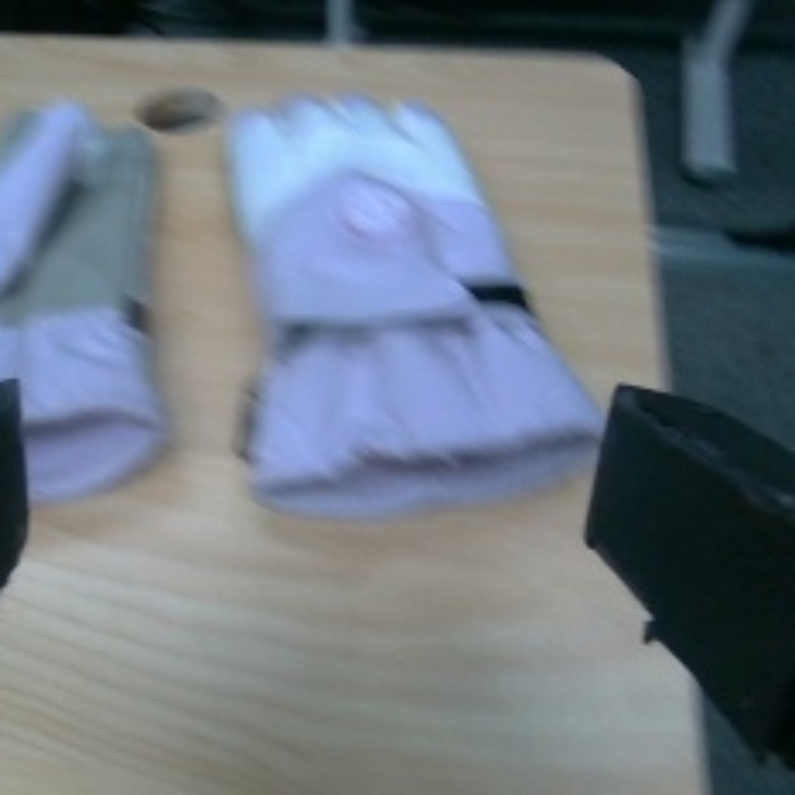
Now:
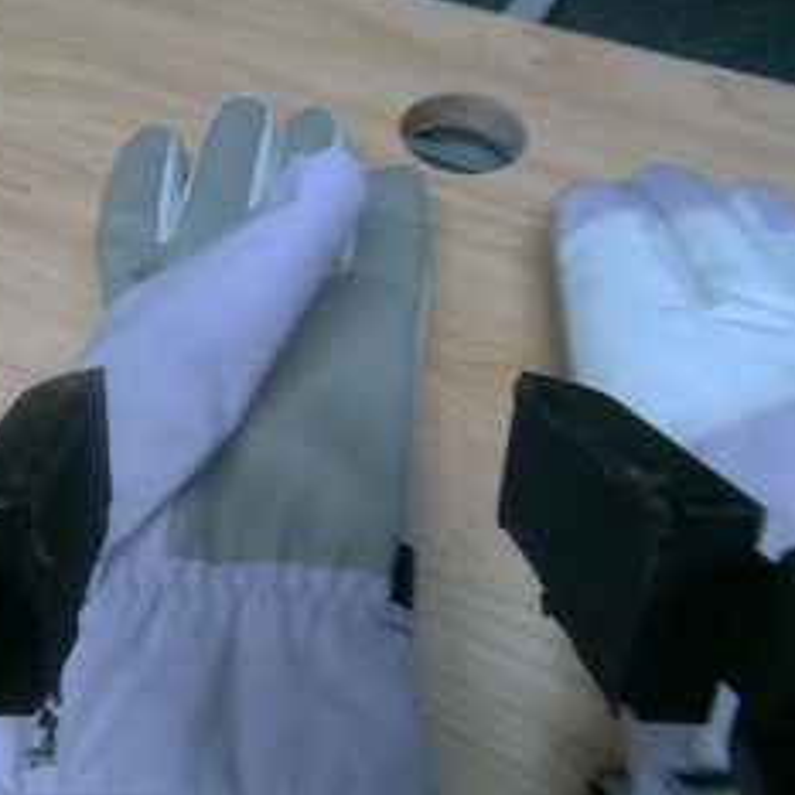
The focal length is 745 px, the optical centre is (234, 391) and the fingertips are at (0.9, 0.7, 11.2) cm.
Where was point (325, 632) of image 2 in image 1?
[81, 336]
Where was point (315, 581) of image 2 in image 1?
[74, 318]
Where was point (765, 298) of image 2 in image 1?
[331, 136]
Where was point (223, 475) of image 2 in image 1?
[25, 290]
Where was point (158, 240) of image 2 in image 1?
out of view
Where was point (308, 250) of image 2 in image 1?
[49, 157]
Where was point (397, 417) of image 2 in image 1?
[126, 242]
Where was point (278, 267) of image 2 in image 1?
[35, 168]
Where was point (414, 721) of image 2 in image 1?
[136, 364]
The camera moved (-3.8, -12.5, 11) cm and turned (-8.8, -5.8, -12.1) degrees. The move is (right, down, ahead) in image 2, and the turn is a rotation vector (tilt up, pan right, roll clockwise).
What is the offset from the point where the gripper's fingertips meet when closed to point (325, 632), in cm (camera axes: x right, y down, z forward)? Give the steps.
Same point in image 1: (81, 336)
Lens distortion: small
Without the rotation = (81, 336) rotated by (8.8, 5.8, 12.1) degrees = (182, 198)
Shift in y = 198 - 632 = -434 px
Pixels from centre = 198 - 391 = -193 px
Depth = (focal length × move down - pixels from centre × move ahead) / shift = (745 × (-12.5) - (-193) × 11) / (-434) = (-9312.5 - (-2123)) / (-434) = -7189.5 / (-434) = 16.6 cm
Right of the camera = (x - centre x) × depth / focal length = (325 - 234) × 16.6 / 745 = 2.0 cm
Down from the camera = (y - centre y) × depth / focal length = (632 - 391) × 16.6 / 745 = 5.4 cm
Offset = (right, down, depth) - fingertips = (2.0, 5.4, 16.6) - (0.9, 0.7, 11.2) = (1.1, 4.7, 5.4) cm
Between the fingers? no
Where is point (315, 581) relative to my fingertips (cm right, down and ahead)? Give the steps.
Same point in image 1: (74, 318)
Lens distortion: small
Without the rotation = (74, 318) rotated by (8.8, 5.8, 12.1) degrees = (179, 178)
Shift in y = 178 - 581 = -403 px
Pixels from centre = 178 - 391 = -213 px
Depth = (focal length × move down - pixels from centre × move ahead) / shift = (745 × (-12.5) - (-213) × 11) / (-403) = (-9312.5 - (-2343)) / (-403) = -6969.5 / (-403) = 17.3 cm
Right of the camera = (x - centre x) × depth / focal length = (315 - 234) × 17.3 / 745 = 1.9 cm
Down from the camera = (y - centre y) × depth / focal length = (581 - 391) × 17.3 / 745 = 4.4 cm
Offset = (right, down, depth) - fingertips = (1.9, 4.4, 17.3) - (0.9, 0.7, 11.2) = (1.0, 3.7, 6.1) cm
Between the fingers? no
